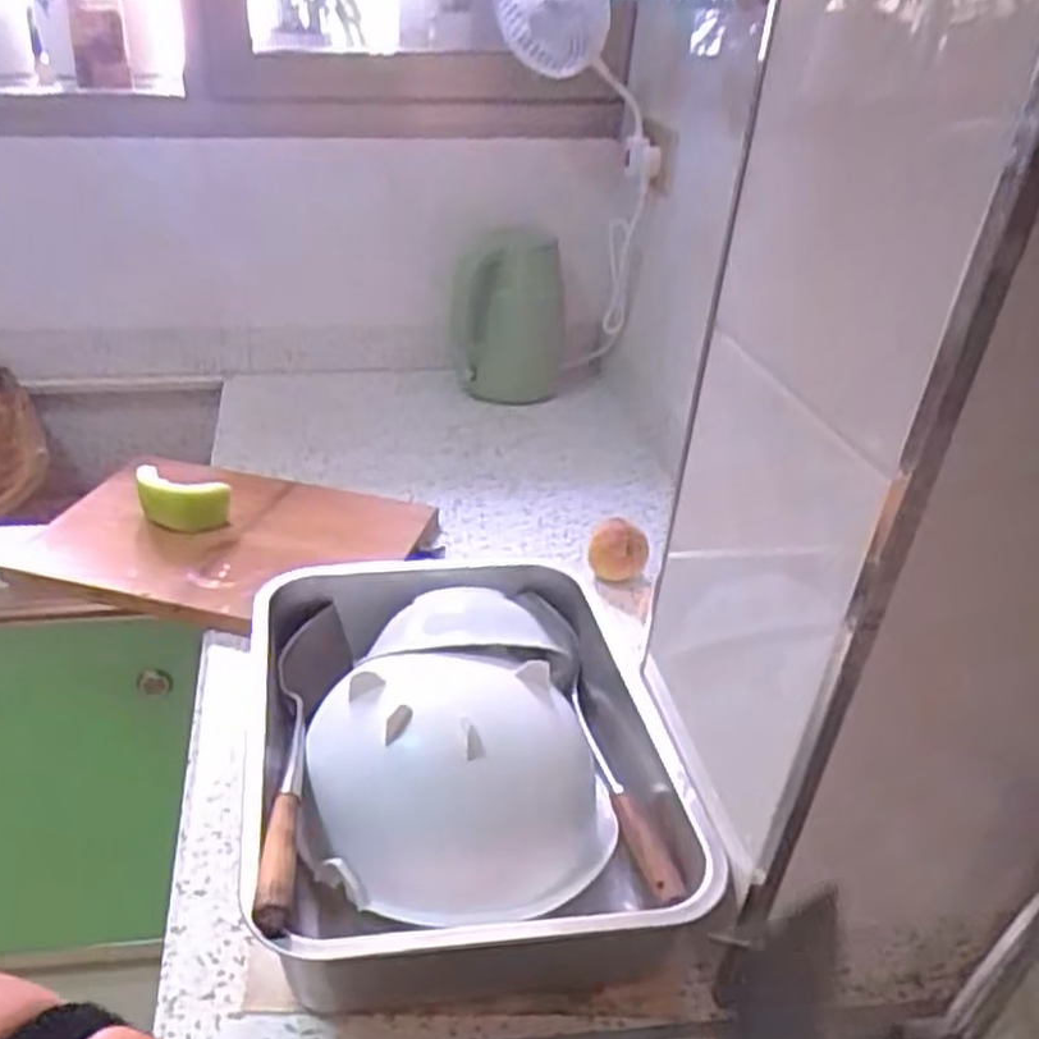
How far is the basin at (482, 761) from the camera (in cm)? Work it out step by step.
Edges: (239, 873), (729, 869)
True size ≈ 37.2 cm
Size in the image = √((729 - 239)² + (873 - 869)²) = 490 px
Focal length ≈ 920 px
Distance = focal length · true size / size in the image = 920 · 37.2 / 490 = 69.8 cm
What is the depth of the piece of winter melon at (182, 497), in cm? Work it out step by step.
Edges: (136, 490), (230, 512)
True size ≈ 10.5 cm
Size in the image = √((230 - 136)² + (512 - 490)²) = 97 px
Distance = focal length · true size / size in the image = 920 · 10.5 / 97 = 99.6 cm
